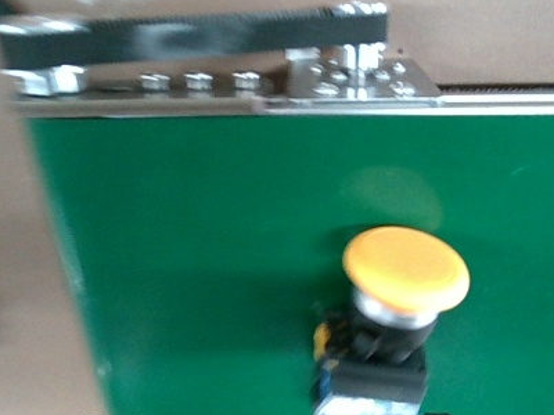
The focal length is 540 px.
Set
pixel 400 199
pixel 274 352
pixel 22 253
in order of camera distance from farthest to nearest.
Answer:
pixel 22 253 > pixel 274 352 > pixel 400 199

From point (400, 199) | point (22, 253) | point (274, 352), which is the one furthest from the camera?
point (22, 253)

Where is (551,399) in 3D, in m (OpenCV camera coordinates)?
(0.111, 0.077, 0.208)

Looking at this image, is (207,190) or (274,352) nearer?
(207,190)

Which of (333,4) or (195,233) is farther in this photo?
(333,4)

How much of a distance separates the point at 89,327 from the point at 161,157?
8.2cm

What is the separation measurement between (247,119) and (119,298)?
0.282 ft

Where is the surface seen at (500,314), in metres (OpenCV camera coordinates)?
(0.082, 0.040, 0.192)

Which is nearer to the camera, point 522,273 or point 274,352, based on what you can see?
point 522,273

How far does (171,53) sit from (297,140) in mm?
48

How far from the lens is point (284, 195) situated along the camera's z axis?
17.8 centimetres

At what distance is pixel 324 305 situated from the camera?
0.643 ft

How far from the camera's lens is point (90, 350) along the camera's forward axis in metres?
0.218

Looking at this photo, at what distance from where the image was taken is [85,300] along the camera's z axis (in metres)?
0.206

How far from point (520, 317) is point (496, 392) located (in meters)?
0.037

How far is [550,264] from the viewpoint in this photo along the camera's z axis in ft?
0.598

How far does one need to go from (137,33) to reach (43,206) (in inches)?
5.10

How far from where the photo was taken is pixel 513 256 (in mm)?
182

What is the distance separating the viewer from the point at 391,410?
186 mm

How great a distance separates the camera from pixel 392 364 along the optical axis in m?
0.186

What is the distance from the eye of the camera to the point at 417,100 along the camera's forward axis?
0.164 metres

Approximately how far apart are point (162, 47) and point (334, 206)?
7.4 cm

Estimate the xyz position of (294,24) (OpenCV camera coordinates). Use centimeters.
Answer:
(0.6, -6.1, 18.2)
